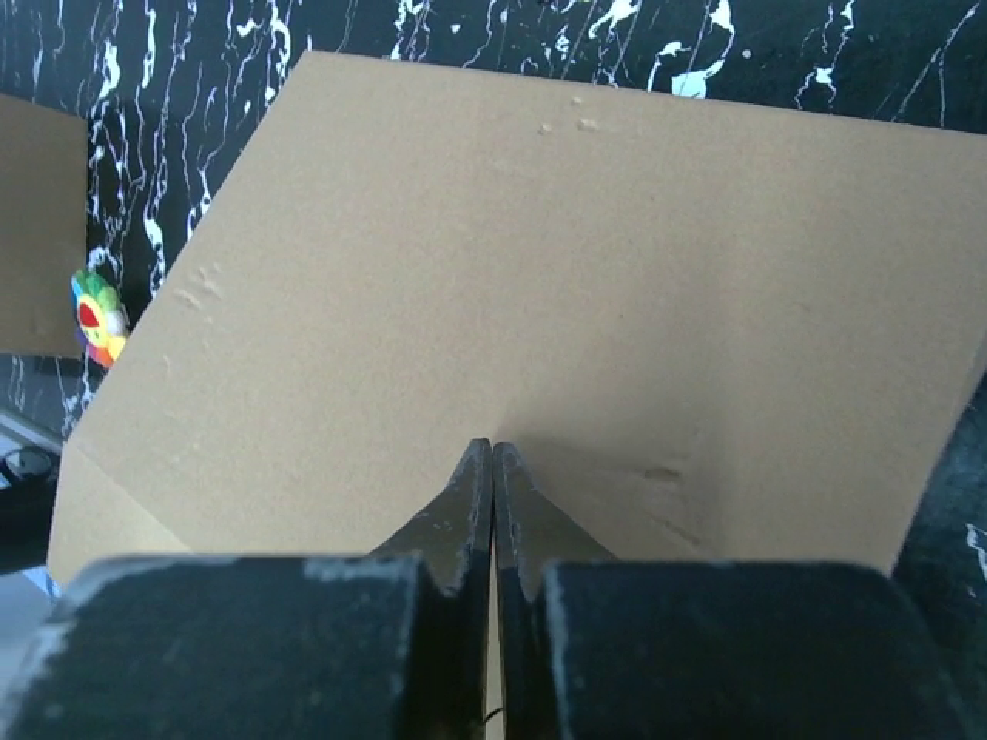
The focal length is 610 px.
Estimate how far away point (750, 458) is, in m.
0.133
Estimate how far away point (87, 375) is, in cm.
47.1
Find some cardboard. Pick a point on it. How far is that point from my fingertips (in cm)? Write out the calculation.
Where the fingertips would meet: at (492, 455), depth ≈ 14.9 cm
Cardboard: at (42, 142), depth ≈ 43.7 cm
Ahead = object depth - fingertip depth = 43.7 - 14.9 = 28.8 cm
Right of the fingertips ≈ -33.3 cm
Down from the fingertips ≈ -19.1 cm
Distance = √(ahead² + right² + down²) = √(28.8² + (-33.3)² + (-19.1)²) = 48.0 cm
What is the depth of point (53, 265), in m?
0.447
